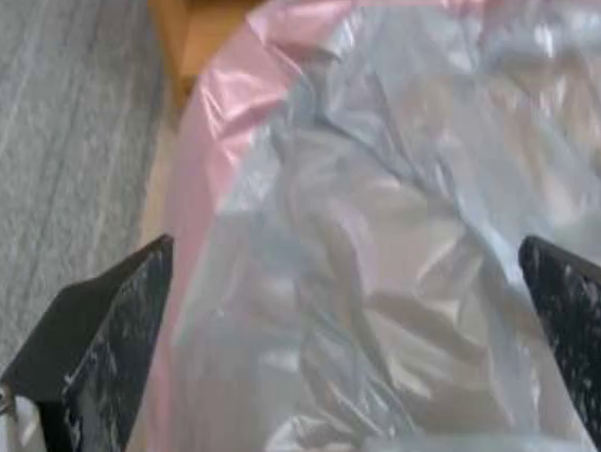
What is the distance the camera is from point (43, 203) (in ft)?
1.76

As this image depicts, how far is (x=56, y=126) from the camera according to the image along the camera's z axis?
1.918 ft

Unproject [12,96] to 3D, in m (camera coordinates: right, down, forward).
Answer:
(-0.337, -0.113, 0.609)

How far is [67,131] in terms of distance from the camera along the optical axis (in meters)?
0.58

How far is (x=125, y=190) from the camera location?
53.9 cm

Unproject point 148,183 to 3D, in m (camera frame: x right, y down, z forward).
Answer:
(-0.157, -0.033, 0.542)

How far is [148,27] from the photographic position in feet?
2.15

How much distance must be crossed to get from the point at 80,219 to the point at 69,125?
0.343 feet

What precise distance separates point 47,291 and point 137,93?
20.2cm

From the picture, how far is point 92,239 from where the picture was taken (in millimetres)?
514

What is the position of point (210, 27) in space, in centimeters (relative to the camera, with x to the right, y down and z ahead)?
(-9.2, -15.2, 53.9)

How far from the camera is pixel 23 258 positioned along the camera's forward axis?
506mm

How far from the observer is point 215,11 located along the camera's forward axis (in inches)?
21.69

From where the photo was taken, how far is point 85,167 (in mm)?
555

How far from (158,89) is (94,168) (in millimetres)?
103
